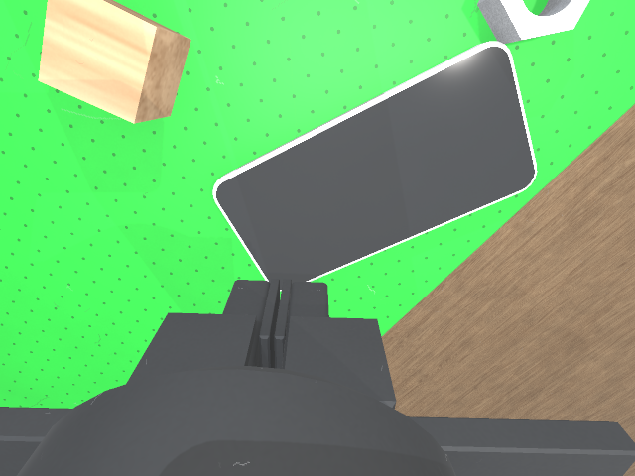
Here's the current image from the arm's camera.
Along the camera's viewing axis, the phone at (385,170) is 15.4 centimeters out.
Along the camera's viewing axis, the cube at (112,58) is 11.3 centimeters out.
Along the camera's viewing axis, the spot at (347,125) is 14.6 centimeters out.
Along the camera's viewing axis, the spot at (23,315) is 19.7 centimeters out.
Along the camera's viewing axis, the spot at (39,30) is 13.8 centimeters out.
Along the camera's viewing axis, the spot at (586,389) is 121.9 centimeters out.
The 3D distance between the spot at (617,358) and the cube at (112,58) comes to 159.1 centimeters.
